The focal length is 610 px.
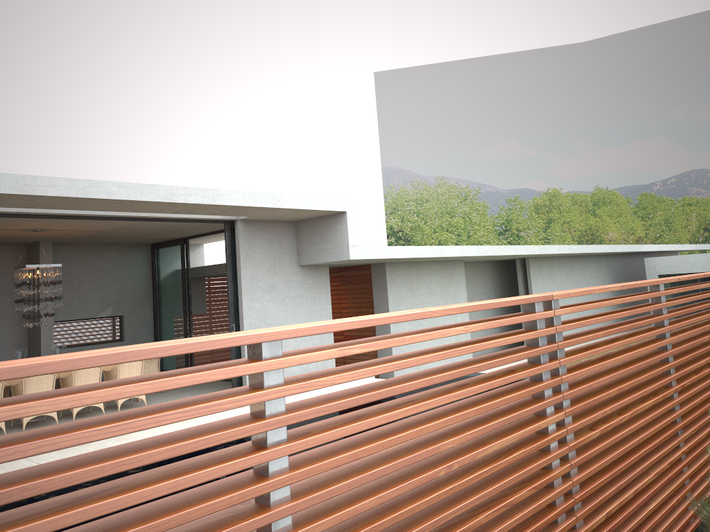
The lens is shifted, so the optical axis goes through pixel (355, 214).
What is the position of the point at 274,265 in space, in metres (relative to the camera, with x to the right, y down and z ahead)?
(-1.60, 1.01, 12.15)

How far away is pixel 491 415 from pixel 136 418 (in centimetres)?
175

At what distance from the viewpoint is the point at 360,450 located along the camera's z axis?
2.06 metres

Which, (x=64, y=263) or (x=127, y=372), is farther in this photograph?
(x=64, y=263)

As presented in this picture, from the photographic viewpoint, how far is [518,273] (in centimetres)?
1989

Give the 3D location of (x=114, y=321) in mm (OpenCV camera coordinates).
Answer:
(-5776, 2578, 14730)

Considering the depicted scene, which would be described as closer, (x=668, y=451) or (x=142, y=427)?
(x=142, y=427)

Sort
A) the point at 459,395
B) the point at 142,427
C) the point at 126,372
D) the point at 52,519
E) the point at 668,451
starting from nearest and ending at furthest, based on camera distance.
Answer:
the point at 52,519 < the point at 142,427 < the point at 459,395 < the point at 668,451 < the point at 126,372

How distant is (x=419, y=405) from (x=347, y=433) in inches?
15.4

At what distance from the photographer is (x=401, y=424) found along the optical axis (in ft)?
7.76

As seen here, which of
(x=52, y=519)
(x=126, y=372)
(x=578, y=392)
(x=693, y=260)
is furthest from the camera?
(x=693, y=260)

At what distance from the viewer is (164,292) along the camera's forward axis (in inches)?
591

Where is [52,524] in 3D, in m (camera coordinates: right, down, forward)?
(-0.67, 0.69, 1.36)

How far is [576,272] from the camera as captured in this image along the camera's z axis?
22042mm

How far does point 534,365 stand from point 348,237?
8.63m

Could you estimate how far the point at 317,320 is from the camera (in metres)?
12.8

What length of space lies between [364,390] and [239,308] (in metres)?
9.68

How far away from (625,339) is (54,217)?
333 inches

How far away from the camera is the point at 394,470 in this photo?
7.12 feet

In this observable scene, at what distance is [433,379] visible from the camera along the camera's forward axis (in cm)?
239

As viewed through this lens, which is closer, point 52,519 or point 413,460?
point 52,519

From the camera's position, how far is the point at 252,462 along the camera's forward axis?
1748 mm

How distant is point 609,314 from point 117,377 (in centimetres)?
894
